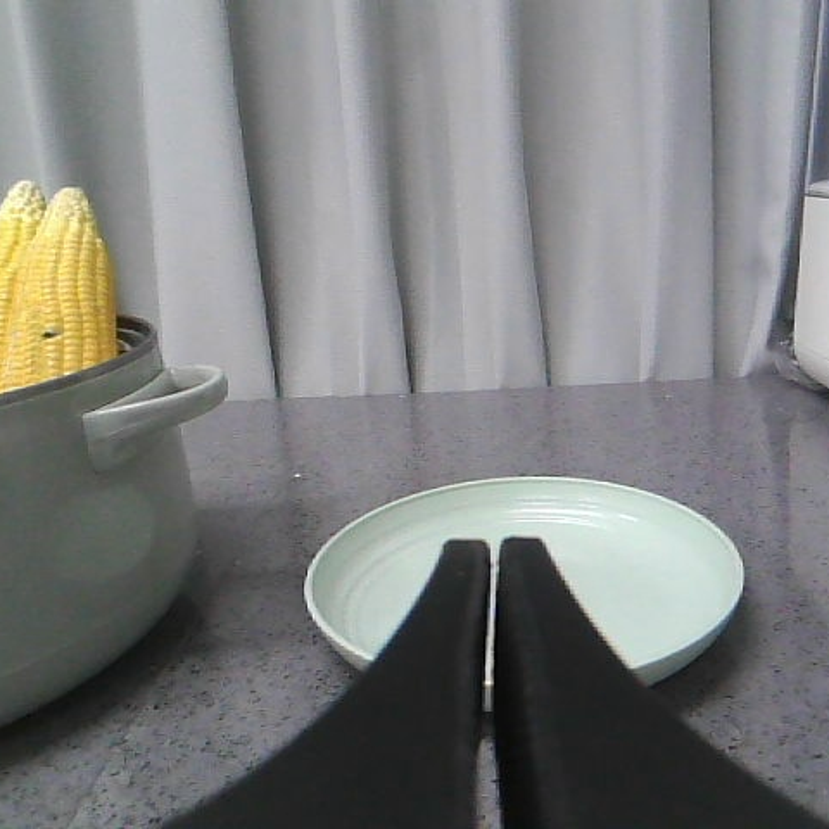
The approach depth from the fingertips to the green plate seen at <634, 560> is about 264 millimeters.
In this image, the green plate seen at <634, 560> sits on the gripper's right.
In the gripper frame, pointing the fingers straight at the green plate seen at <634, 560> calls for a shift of 70 millimeters to the right and 161 millimeters down.
